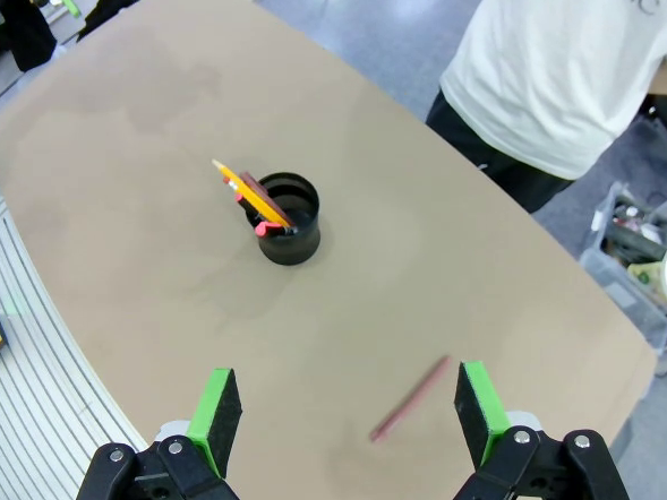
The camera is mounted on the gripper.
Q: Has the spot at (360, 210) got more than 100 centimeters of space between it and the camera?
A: Nope.
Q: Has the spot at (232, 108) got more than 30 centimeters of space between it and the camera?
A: Yep.
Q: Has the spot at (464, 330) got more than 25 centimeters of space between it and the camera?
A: Yep.
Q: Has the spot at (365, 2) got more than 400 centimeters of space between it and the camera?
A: Nope.
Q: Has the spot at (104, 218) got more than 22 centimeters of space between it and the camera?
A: Yep.
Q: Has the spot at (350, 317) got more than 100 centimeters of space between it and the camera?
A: Nope.
